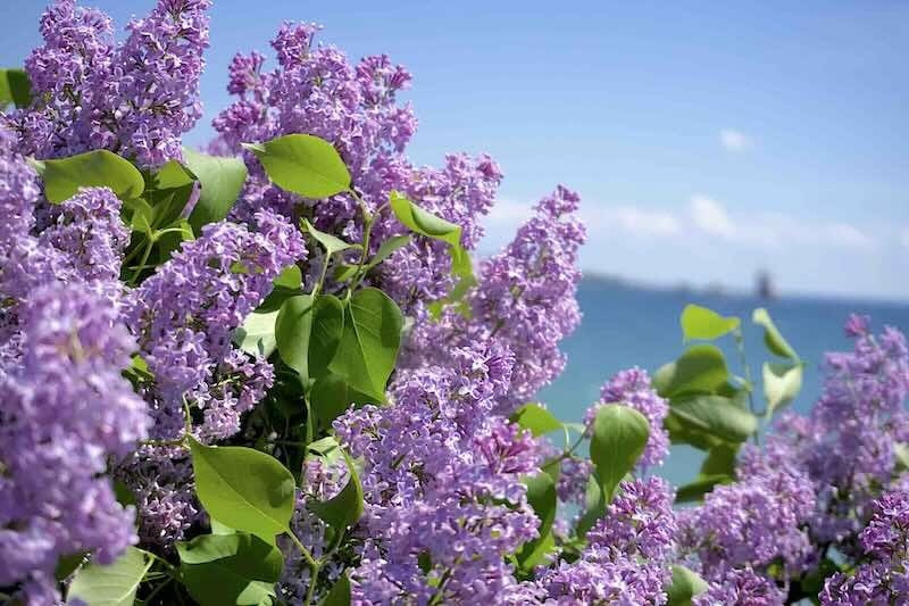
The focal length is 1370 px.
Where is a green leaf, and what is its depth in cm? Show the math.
Position in the image: (368, 342)
Edge pixels: (361, 392), (375, 289)
Size in pixels = √((375 − 361)² + (392 − 289)²) = 104 px
Physical size ≈ 6.5 cm
Distance = focal length × physical size ÷ size in pixels = 1370 × 6.5 ÷ 104 = 85.6 cm
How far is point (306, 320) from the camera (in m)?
0.835
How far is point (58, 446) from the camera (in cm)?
52.6
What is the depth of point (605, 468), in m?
0.969
